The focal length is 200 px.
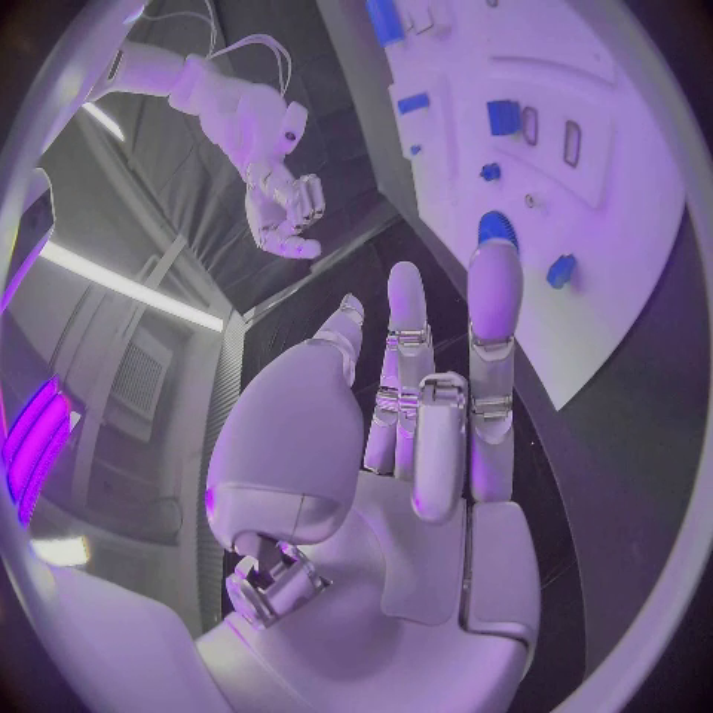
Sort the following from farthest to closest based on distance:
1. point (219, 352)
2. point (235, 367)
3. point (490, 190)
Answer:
point (219, 352) → point (235, 367) → point (490, 190)

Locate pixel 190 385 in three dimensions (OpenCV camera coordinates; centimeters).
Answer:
(-156.7, 19.2, 147.0)

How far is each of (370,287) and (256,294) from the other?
0.853 m

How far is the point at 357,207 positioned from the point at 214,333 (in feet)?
5.726

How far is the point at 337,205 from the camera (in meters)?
1.097

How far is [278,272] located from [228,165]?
641mm

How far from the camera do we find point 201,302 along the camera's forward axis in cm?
196.9

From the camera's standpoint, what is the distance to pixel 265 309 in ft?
4.674

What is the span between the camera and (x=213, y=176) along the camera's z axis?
74.2 cm

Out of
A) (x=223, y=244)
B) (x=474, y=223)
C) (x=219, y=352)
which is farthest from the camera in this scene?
(x=219, y=352)

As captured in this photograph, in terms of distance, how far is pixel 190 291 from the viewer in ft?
5.988

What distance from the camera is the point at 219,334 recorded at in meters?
1.797

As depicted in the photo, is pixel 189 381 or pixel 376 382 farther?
pixel 189 381

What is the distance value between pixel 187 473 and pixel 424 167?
6.334ft

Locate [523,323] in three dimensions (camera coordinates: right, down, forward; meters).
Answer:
(0.199, -0.036, 0.193)

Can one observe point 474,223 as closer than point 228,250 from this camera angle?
Yes

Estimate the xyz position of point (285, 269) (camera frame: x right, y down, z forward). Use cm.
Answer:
(-50.3, -49.3, 126.2)

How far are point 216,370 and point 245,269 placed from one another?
2.729 ft

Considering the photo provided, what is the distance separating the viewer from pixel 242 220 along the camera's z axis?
95.9 centimetres

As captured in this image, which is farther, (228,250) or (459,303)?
(228,250)

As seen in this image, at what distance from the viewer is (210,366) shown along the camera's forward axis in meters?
1.614

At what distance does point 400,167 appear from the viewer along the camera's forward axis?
1.230 ft

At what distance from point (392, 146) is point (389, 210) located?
96.3 centimetres
